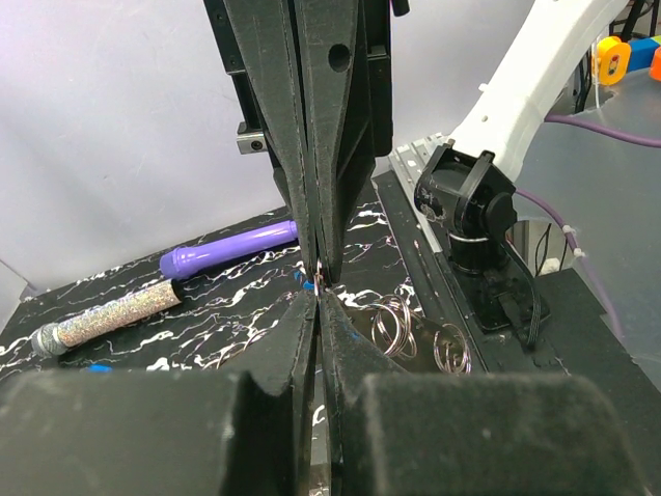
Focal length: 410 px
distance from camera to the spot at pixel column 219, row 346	20 in
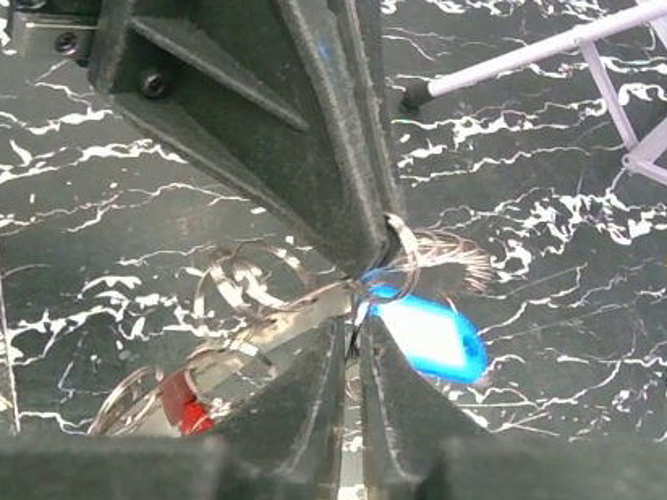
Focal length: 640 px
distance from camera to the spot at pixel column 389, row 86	23 in
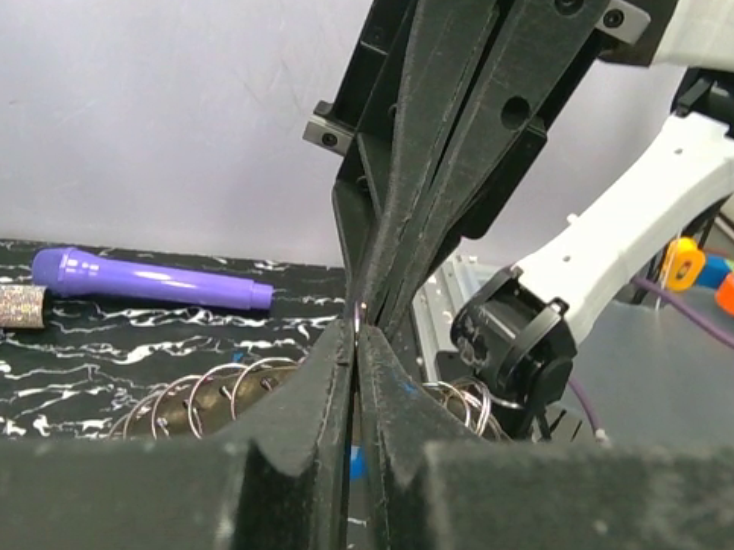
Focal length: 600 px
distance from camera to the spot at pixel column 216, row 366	22 in
